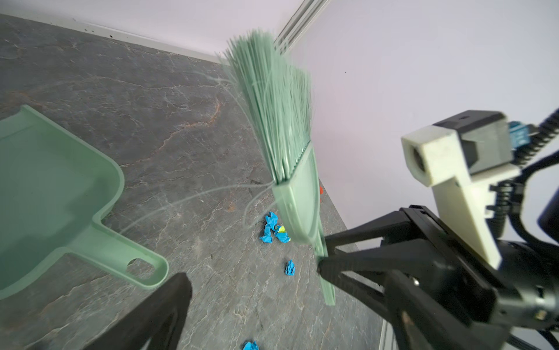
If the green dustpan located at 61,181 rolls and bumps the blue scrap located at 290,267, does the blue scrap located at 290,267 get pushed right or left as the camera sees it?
right
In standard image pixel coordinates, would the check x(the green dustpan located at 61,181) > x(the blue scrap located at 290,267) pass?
no
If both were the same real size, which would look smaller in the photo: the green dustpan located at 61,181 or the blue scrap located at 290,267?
the blue scrap
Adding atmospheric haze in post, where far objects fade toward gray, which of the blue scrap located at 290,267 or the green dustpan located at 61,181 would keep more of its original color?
the green dustpan
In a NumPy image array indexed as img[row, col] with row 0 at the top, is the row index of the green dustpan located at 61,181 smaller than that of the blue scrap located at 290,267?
yes
